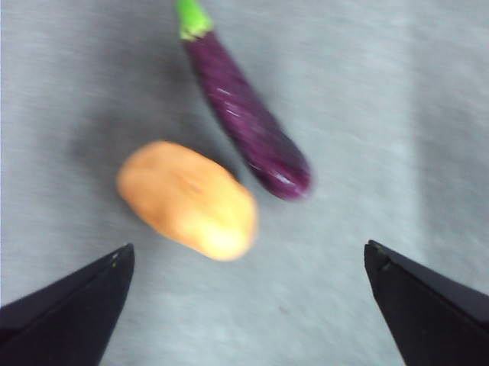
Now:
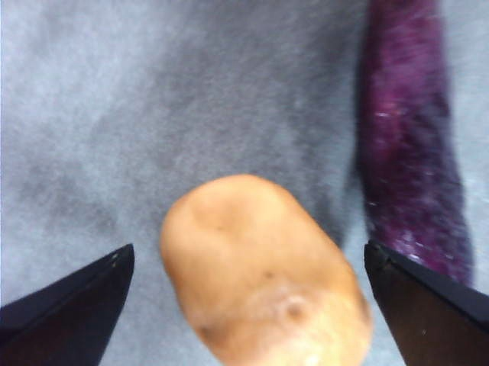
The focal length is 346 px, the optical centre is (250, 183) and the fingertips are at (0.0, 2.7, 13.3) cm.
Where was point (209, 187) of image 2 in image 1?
[138, 152]
